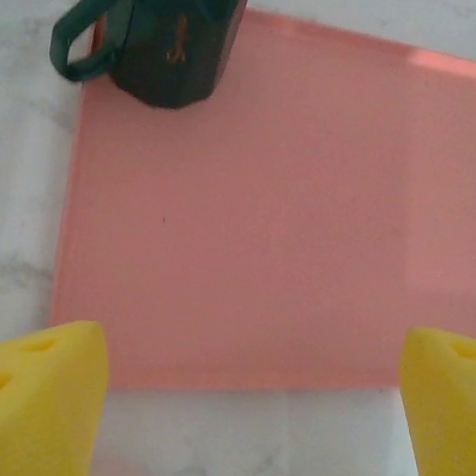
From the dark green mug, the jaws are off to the right as seen in the photo.
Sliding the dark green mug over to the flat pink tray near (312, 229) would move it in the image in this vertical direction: down.
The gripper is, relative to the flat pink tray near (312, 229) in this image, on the left.
